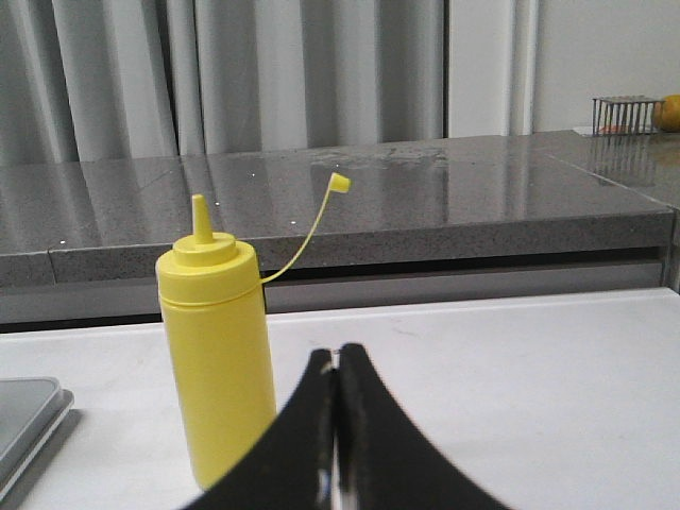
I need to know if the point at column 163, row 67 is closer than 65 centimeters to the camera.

Nope

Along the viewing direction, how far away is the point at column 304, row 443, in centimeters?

7.5 centimeters

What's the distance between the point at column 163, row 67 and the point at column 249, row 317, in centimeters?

97.8 centimeters

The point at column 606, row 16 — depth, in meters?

1.109 meters

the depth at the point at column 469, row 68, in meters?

1.133 meters

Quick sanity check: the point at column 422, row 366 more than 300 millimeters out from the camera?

Yep

